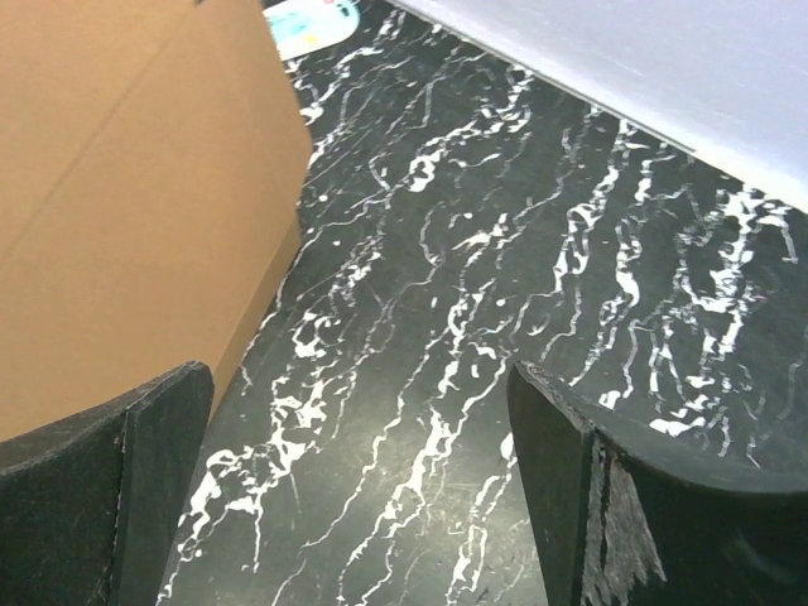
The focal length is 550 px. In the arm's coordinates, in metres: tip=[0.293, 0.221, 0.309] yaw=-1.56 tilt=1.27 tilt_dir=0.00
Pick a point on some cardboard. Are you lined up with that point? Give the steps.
Cardboard: at (77, 173)
Where the gripper would land, going straight down: (358, 481)
Error right in the image ≈ -0.123 m
Error up in the image ≈ 0.106 m
Image right, in the arm's axes = (cos(yaw), sin(yaw)) = (cos(-1.56), sin(-1.56)) = (0.011, -1.000)
Image up, in the arm's axes = (-sin(yaw), cos(yaw)) = (1.000, 0.011)
Move = error right · image right + error up · image up = -0.123 · (0.011, -1.000) + 0.106 · (1.000, 0.011) = (0.105, 0.124) m
Goal = tip + move = (0.293, 0.221) + (0.105, 0.124) = (0.398, 0.345) m
Length of the move = √(0.105² + 0.124²) = 0.162 m
Lined up (within 0.02 m)? 0.162 ≥ 0.02, so no
